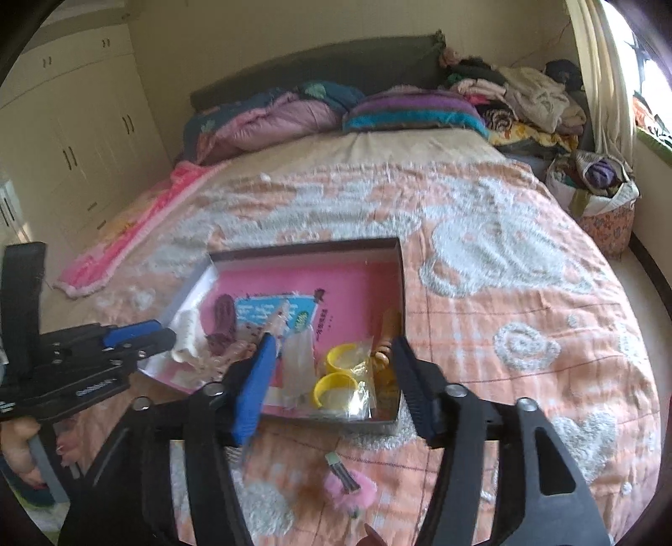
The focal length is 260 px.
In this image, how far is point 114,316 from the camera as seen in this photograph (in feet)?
1.242

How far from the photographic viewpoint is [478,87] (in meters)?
0.977

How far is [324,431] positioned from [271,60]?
234.4cm

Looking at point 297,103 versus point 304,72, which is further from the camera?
point 304,72

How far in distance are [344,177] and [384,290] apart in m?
0.395

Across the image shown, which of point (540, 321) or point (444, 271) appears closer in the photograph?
point (540, 321)

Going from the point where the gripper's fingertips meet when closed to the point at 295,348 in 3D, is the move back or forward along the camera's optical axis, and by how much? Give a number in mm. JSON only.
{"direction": "forward", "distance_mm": 107}

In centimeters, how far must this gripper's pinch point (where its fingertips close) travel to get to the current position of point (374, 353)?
8.8

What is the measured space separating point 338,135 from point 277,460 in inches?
46.15

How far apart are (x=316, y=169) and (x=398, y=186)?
253 mm

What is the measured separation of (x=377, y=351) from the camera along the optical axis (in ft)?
0.677

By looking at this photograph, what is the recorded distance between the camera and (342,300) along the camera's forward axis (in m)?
0.301

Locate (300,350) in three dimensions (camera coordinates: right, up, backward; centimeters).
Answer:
(-3.1, -7.0, -23.4)

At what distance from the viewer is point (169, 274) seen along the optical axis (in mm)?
438

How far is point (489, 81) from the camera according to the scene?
3.231ft

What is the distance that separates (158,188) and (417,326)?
5.054 feet

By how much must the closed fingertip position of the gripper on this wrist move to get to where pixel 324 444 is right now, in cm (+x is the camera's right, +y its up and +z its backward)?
(-0.9, -10.6, -5.4)

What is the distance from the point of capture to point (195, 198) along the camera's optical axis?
788mm

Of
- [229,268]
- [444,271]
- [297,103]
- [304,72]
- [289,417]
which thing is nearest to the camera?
[289,417]

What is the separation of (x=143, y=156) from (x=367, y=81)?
231.8 centimetres

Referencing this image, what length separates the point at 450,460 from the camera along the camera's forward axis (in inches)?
1.79

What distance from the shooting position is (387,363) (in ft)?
0.653

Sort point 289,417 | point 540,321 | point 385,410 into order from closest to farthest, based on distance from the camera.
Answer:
point 289,417 → point 385,410 → point 540,321

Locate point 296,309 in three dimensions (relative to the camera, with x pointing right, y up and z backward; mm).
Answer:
(-44, -40, -300)

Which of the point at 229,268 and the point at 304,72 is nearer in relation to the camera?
the point at 229,268

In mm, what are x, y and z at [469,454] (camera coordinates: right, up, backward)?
(33, -44, -46)

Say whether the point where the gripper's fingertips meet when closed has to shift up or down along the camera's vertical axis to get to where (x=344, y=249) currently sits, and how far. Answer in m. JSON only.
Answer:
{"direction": "up", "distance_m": 0.071}
